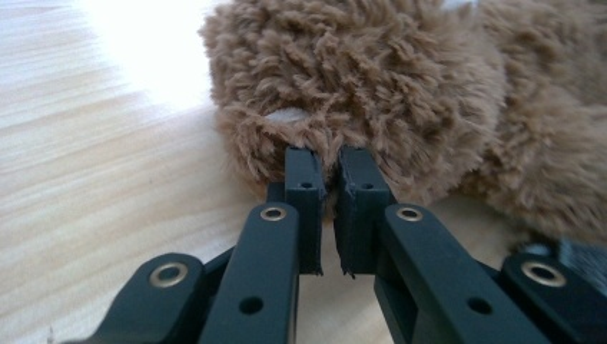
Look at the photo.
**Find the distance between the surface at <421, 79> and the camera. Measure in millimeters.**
118 mm

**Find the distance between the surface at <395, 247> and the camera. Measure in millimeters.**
69 mm

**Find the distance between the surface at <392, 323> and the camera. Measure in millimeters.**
74 mm

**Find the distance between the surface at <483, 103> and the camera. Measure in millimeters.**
123 mm

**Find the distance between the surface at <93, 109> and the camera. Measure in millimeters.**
193 mm

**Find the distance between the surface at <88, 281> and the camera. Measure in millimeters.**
135 mm

